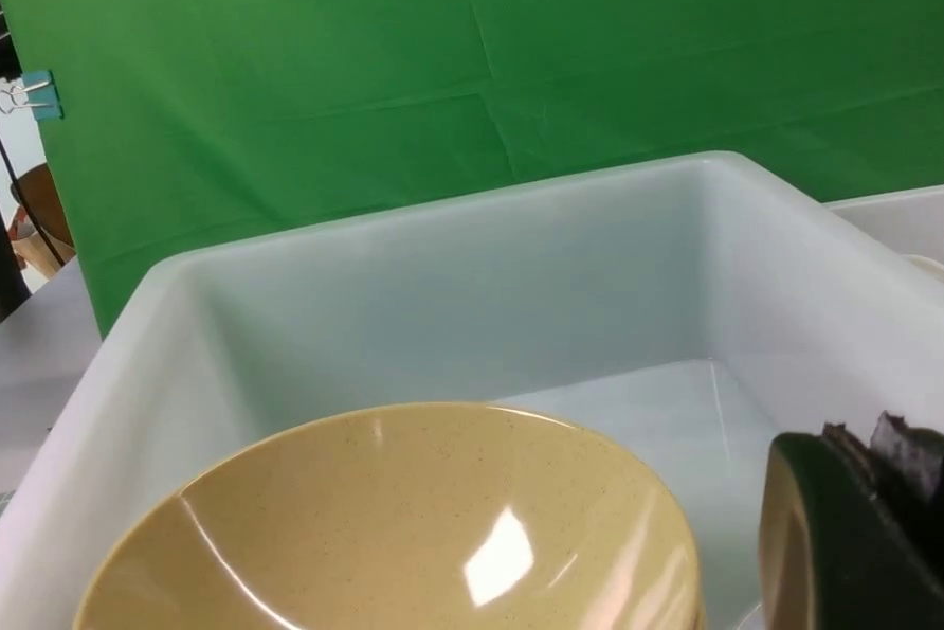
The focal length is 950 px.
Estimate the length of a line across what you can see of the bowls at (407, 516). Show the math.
Actual span: about 21.6 cm
Endpoints: (146, 516), (684, 516)
Span in the image = 684 - 146 = 538 px
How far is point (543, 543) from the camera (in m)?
0.415
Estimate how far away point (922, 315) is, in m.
0.408
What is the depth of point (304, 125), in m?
0.671
